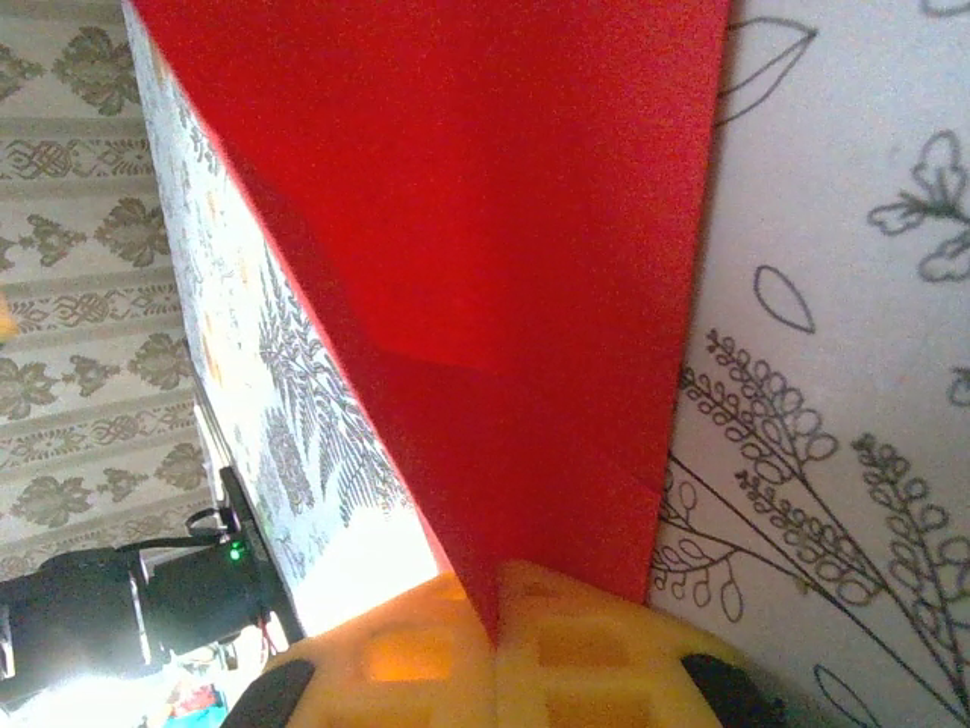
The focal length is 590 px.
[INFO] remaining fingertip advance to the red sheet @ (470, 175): 0.2 inches
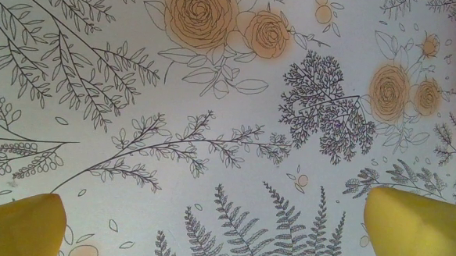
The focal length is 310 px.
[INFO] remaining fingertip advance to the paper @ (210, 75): 3.1 inches
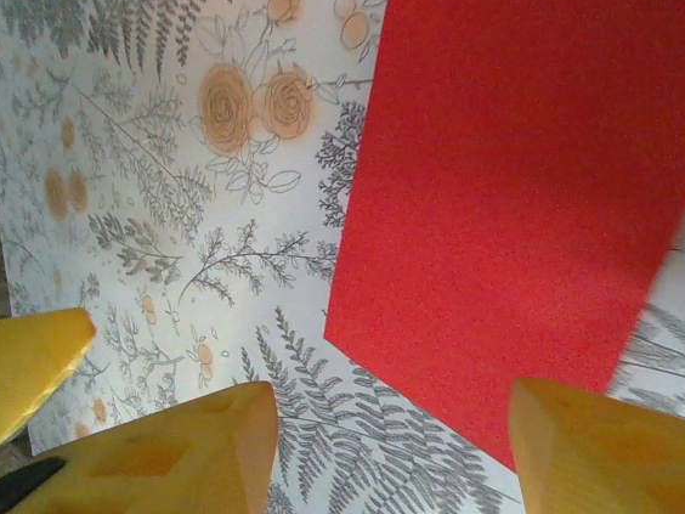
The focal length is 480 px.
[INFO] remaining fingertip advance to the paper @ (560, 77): 2.4 inches
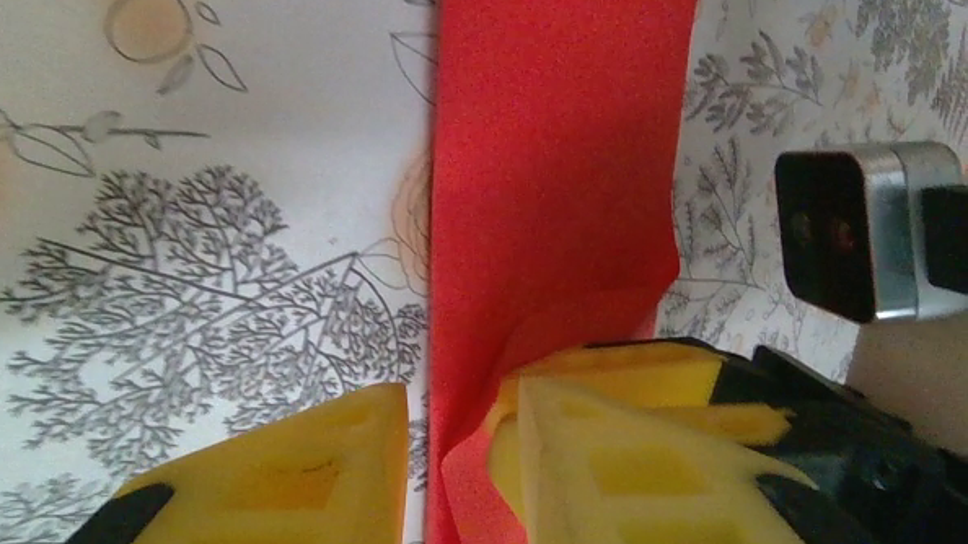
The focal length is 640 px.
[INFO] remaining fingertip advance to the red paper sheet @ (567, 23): 3.5 inches
